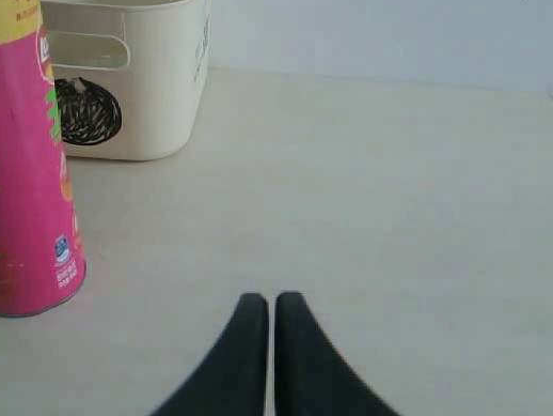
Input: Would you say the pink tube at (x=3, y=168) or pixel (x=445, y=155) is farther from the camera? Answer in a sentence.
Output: I'd go with pixel (x=445, y=155).
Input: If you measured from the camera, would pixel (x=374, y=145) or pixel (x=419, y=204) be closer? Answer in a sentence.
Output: Pixel (x=419, y=204) is the nearer one.
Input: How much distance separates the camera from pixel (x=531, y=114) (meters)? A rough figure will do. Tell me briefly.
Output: About 0.61 meters from the camera.
